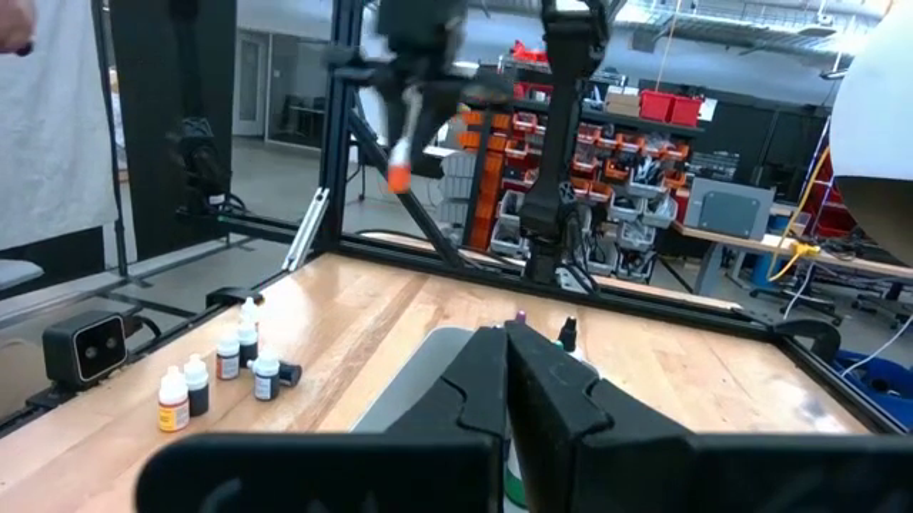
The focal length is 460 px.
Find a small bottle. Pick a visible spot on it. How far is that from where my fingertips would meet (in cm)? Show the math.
Where the fingertips would meet: pixel (503, 337), depth ≈ 10.9 cm
Small bottle: pixel (194, 368), depth ≈ 34.5 cm
Forward = object depth - fingertip depth = 34.5 - 10.9 = 23.6 cm
Right of the fingertips ≈ -20.9 cm
Down from the fingertips ≈ 6.4 cm
Total distance = √(forward² + right² + down²) = √(23.6² + (-20.9)² + 6.4²) = 32.2 cm
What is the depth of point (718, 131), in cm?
360.4
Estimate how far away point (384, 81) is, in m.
0.415
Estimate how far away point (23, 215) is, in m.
2.042
